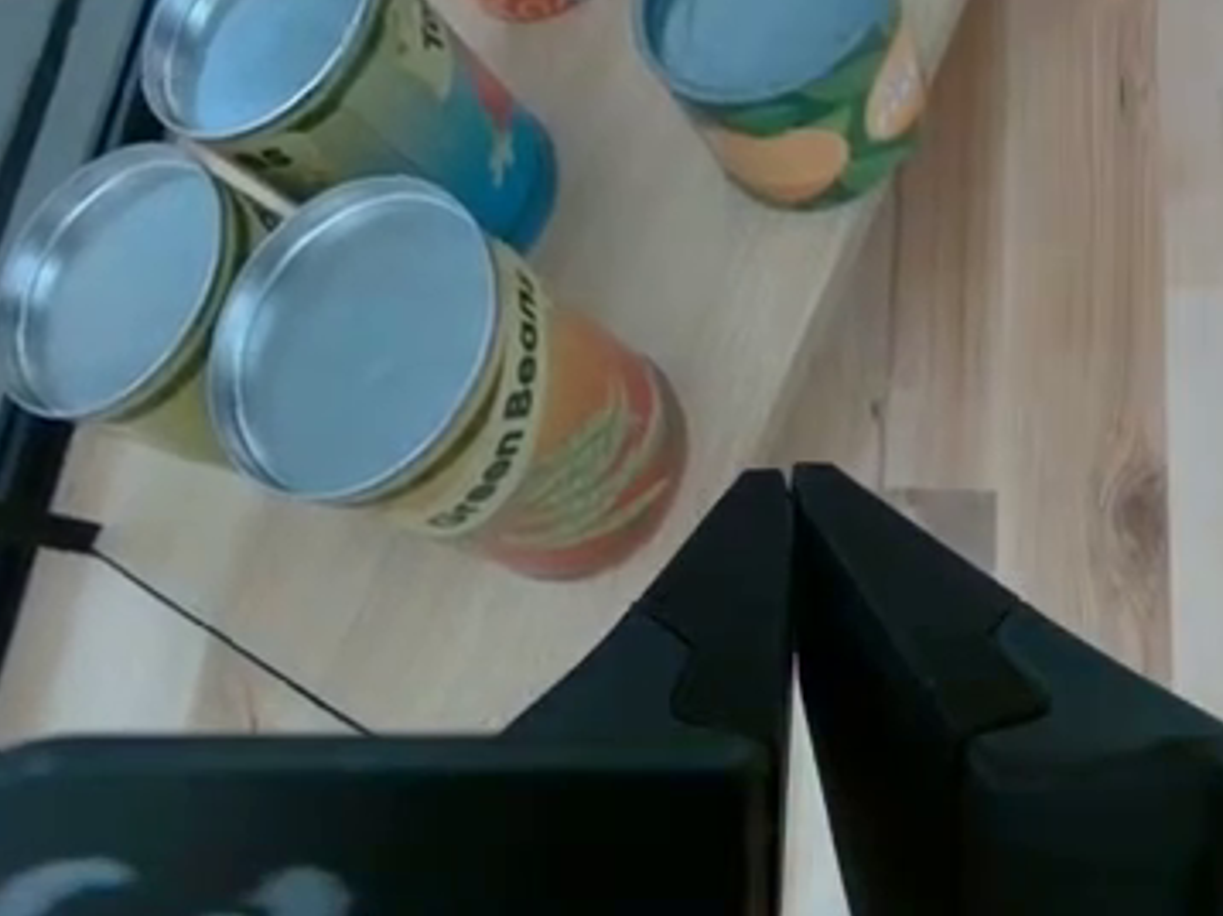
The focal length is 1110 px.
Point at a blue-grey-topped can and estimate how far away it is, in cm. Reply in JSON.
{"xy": [780, 52], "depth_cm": 25.9}
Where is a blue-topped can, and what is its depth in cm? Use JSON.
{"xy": [309, 70], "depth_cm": 25.3}
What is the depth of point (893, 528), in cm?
8.8
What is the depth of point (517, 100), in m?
0.353
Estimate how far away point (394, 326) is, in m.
0.215
